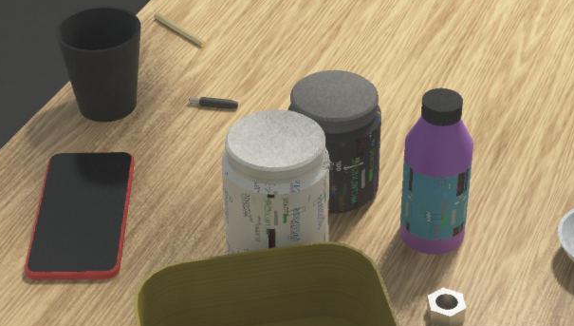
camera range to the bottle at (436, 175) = 93 centimeters
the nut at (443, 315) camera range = 91 centimeters
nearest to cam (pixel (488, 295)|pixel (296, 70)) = pixel (488, 295)
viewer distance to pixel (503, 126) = 111 centimeters
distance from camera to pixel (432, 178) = 93 centimeters
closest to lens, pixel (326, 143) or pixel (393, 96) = pixel (326, 143)
